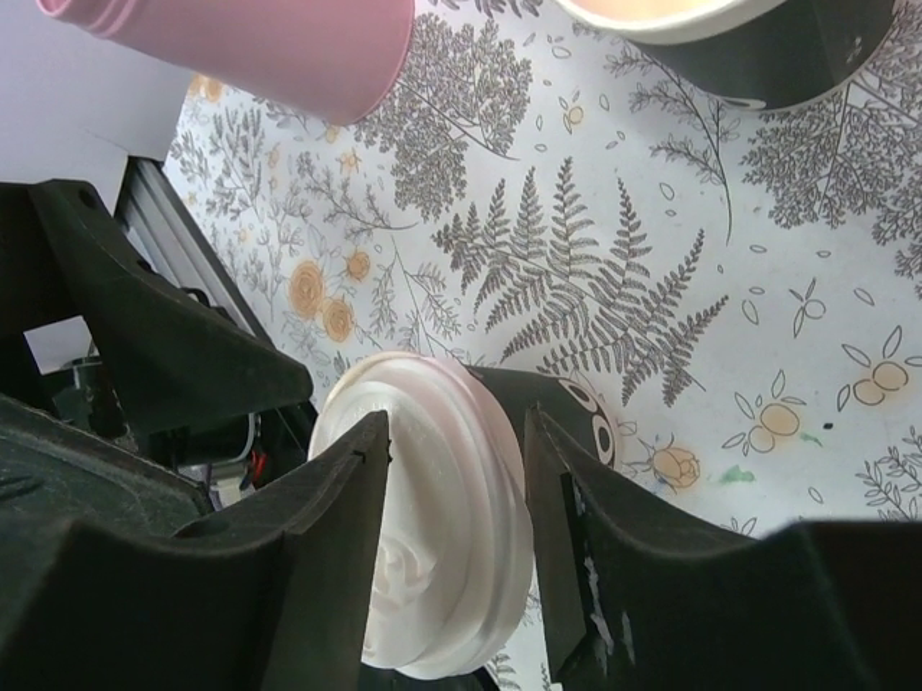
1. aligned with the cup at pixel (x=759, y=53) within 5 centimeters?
no
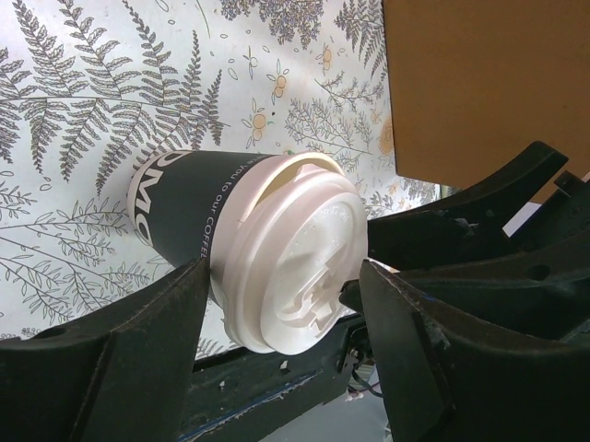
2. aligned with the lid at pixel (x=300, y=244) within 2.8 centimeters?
yes
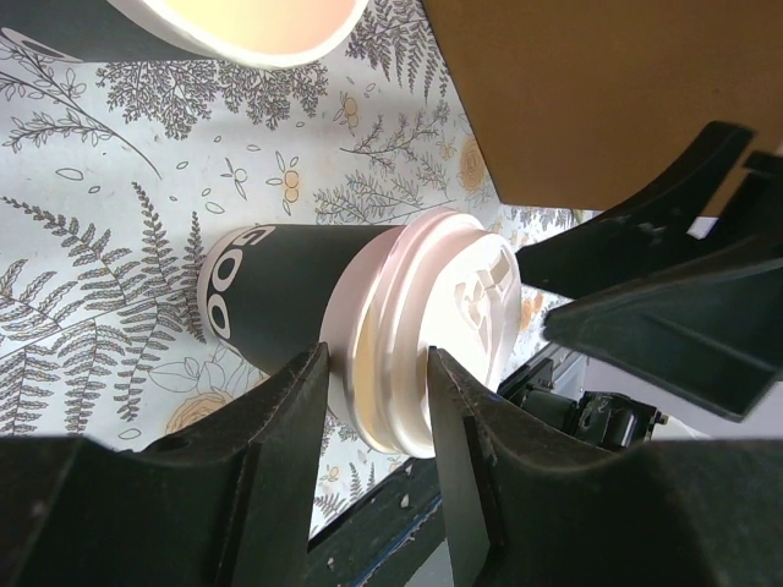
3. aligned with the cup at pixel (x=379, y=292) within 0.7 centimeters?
no
